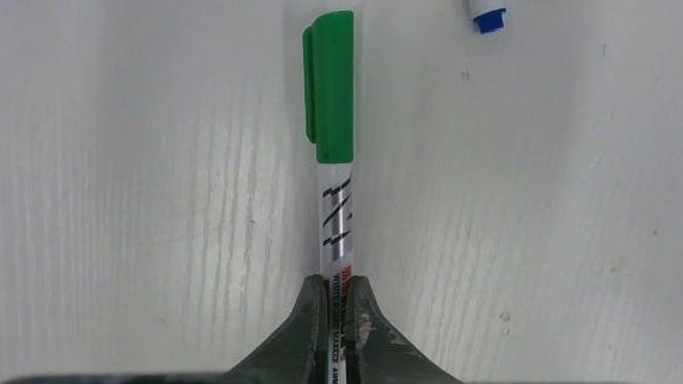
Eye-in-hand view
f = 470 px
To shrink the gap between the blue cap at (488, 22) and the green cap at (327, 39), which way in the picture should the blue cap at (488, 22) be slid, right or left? left
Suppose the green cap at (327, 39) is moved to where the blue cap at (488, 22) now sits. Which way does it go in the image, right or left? right
